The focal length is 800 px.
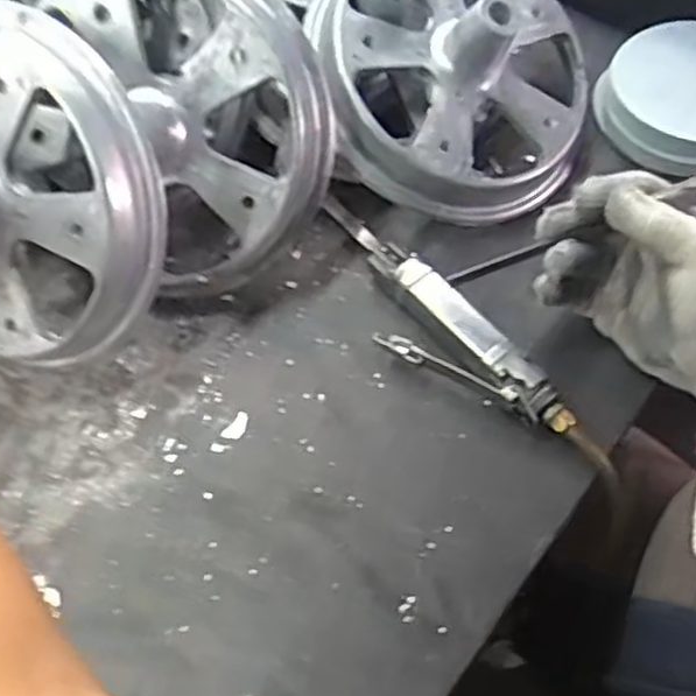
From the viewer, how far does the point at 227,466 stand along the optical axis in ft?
1.636

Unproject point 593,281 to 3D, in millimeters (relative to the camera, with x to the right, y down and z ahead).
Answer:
(153, -41, 493)

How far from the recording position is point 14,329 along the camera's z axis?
0.489 m

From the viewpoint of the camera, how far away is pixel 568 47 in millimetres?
565

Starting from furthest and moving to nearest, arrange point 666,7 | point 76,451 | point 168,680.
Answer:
point 666,7, point 76,451, point 168,680

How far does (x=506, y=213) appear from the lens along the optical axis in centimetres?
54.8

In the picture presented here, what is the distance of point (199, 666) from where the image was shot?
0.443 meters

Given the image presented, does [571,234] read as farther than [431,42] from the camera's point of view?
No

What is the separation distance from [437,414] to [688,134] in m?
0.255

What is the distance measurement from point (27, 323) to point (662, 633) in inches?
17.96

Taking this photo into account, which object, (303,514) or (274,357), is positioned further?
(274,357)

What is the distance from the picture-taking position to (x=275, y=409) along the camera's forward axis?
0.515 m

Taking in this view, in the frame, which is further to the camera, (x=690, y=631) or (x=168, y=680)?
(x=690, y=631)

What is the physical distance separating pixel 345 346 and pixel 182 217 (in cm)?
15.7

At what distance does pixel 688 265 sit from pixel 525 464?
0.494 feet

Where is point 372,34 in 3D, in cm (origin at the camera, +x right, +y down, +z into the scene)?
(1.6, -20.4, 52.7)

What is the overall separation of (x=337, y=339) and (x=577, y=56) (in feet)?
0.849

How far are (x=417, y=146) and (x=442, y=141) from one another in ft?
0.061

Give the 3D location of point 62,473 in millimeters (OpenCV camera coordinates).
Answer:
(-178, 79, 502)

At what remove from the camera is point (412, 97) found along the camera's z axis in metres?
0.561

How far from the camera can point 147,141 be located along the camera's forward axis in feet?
1.496

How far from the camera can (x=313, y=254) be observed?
568mm

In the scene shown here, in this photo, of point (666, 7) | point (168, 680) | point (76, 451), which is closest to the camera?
point (168, 680)
